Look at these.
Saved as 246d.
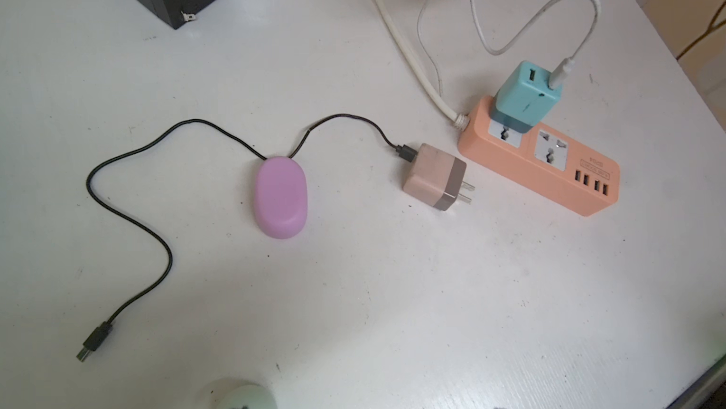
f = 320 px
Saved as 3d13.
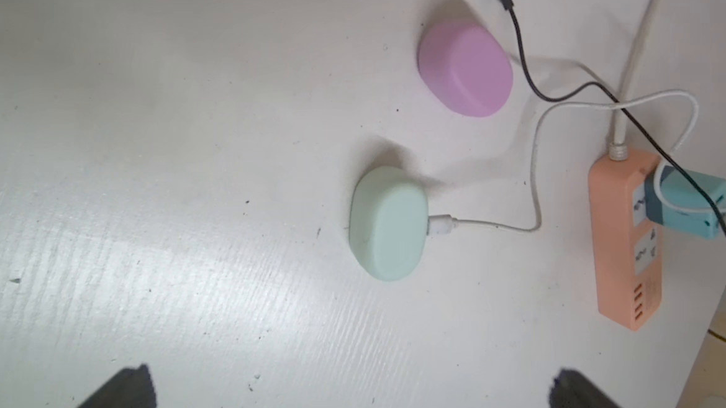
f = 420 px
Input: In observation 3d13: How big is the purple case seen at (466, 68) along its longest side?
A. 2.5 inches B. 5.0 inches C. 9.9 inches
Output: A
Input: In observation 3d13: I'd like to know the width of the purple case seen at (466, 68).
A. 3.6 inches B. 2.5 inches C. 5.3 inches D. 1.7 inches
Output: D
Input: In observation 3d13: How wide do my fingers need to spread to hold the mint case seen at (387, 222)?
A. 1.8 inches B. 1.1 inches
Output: A
